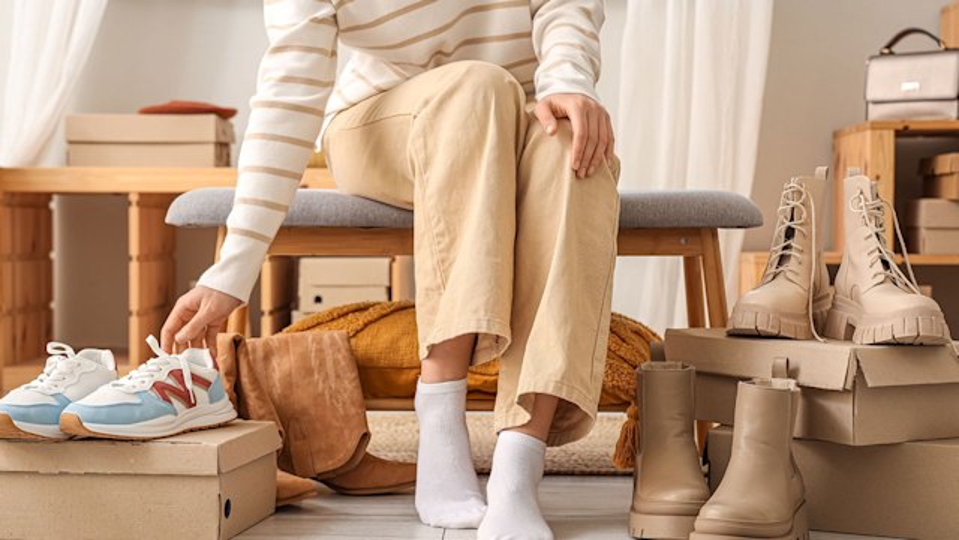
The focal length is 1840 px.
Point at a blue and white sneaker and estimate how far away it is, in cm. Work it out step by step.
Location: (155, 399)
Edges: (60, 423), (222, 383)
Size in pixels = sqrt((222 - 60)^2 + (423 - 383)^2) = 167 px
Actual size: about 23.2 cm
Depth = focal length * actual size / size in pixels = 1840 * 23.2 / 167 = 255.6 cm
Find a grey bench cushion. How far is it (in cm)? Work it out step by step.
Location: (387, 215)
Edges: (171, 210), (760, 215)
Size in pixels = sqrt((760 - 171)^2 + (215 - 210)^2) = 589 px
Actual size: about 96.9 cm
Depth = focal length * actual size / size in pixels = 1840 * 96.9 / 589 = 302.7 cm
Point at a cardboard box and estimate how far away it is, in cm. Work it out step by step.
Location: (149, 128)
Edges: (66, 128), (233, 129)
Size in pixels = sqrt((233 - 66)^2 + (129 - 128)^2) = 167 px
Actual size: about 38.7 cm
Depth = focal length * actual size / size in pixels = 1840 * 38.7 / 167 = 426.4 cm
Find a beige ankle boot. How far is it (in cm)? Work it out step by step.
Location: (790, 270)
Edges: (773, 336), (820, 167)
Size in pixels = sqrt((820 - 773)^2 + (336 - 167)^2) = 175 px
Actual size: about 26.7 cm
Depth = focal length * actual size / size in pixels = 1840 * 26.7 / 175 = 280.7 cm
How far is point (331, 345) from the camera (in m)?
2.979
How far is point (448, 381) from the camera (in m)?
2.687
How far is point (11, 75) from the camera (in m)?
4.398
